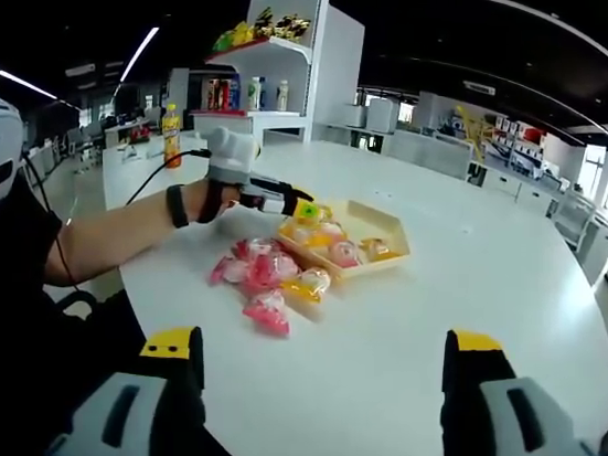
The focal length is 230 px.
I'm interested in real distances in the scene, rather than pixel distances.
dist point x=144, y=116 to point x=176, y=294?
6.80 meters
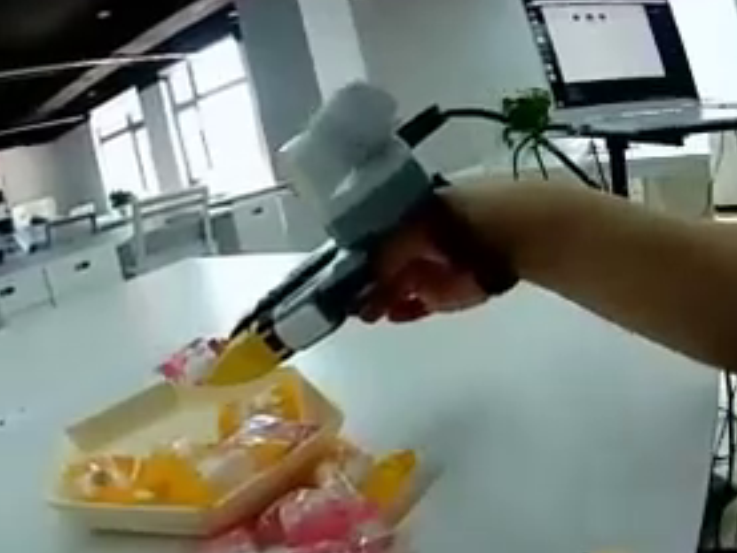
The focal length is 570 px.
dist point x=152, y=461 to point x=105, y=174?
5.66 meters
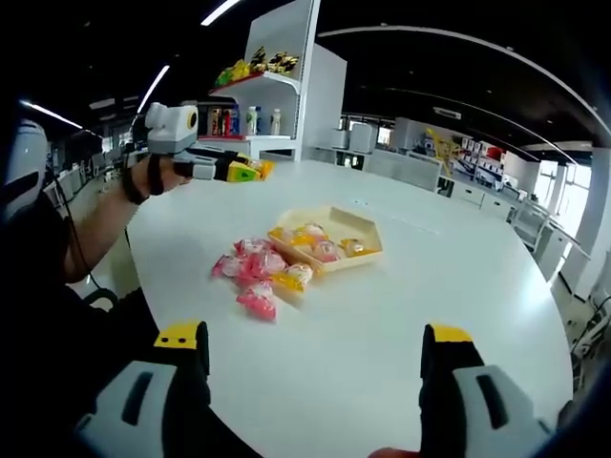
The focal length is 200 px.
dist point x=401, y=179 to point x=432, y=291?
0.96 meters
